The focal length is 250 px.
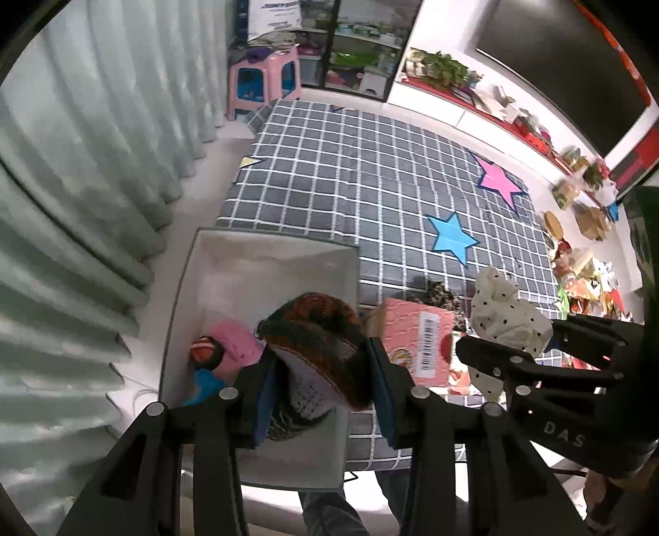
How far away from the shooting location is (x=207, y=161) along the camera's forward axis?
1.117 m

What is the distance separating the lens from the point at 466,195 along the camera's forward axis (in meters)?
0.505

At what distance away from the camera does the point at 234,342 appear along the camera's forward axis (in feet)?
0.952

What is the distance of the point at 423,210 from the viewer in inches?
18.26

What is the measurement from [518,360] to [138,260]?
1124 millimetres

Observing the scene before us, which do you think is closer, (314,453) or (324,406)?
(324,406)

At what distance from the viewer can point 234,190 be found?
1.365 ft

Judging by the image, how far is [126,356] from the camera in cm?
73.5

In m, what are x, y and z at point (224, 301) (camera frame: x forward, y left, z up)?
(0.345, 0.144, -0.030)

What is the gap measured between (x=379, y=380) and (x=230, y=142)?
1.461 meters

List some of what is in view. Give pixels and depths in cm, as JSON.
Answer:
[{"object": "pink carton", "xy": [416, 338], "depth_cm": 21.5}, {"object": "white box", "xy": [272, 264], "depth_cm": 36.4}, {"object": "pink stool", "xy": [263, 82], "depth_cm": 99.2}]

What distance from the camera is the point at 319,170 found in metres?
0.458

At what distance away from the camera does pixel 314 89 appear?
141.7 cm

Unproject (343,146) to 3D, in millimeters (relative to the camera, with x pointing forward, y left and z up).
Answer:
(492, -42, 289)

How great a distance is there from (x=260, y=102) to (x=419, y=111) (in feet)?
3.632

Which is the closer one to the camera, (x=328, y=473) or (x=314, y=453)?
(x=328, y=473)

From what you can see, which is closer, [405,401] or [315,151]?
[405,401]

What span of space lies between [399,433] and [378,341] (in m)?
0.049
